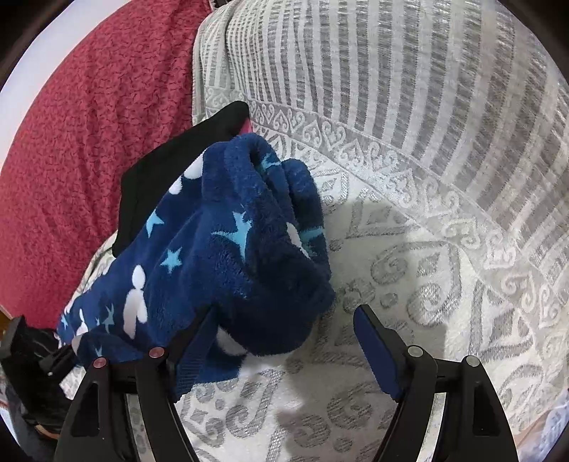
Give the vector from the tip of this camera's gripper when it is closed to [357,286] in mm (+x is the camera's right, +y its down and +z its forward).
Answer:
(46, -10, 6)

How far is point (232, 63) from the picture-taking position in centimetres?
25.5

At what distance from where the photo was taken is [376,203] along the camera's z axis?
167 millimetres

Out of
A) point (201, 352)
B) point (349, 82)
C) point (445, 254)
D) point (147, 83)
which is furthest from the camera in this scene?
point (147, 83)

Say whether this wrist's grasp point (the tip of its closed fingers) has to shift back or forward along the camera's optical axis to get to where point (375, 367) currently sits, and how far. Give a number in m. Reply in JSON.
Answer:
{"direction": "back", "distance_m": 0.052}

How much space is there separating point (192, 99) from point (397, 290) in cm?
47.7

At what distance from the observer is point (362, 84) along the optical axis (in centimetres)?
13.7

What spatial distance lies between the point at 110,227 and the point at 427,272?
58.4 centimetres

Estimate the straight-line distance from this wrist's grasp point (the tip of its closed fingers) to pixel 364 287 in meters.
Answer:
0.051

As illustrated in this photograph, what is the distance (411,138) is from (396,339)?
14.5 centimetres

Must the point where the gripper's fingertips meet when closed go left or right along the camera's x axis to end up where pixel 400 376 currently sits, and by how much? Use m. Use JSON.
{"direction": "right", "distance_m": 0.040}

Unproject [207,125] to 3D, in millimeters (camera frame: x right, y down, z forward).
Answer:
(-120, -188, 285)

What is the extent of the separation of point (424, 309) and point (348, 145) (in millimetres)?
166

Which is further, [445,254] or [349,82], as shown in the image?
[349,82]

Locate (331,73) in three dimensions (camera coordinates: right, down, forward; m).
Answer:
(0.044, -0.162, 0.153)

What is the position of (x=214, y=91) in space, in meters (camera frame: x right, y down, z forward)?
(-0.129, -0.285, 0.311)

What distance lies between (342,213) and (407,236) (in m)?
0.059

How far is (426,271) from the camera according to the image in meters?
0.118

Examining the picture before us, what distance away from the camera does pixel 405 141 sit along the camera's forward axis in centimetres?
14.0

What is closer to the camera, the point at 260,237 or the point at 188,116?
the point at 260,237

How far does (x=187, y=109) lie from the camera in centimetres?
35.3

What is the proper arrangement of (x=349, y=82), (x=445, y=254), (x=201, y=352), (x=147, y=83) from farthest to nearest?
(x=147, y=83) → (x=349, y=82) → (x=445, y=254) → (x=201, y=352)

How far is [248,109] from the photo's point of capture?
0.968 ft

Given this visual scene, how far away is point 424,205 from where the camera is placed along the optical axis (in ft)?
0.458

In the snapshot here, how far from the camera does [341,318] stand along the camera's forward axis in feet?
0.417

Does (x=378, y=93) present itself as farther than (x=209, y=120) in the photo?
No

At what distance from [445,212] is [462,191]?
22 millimetres
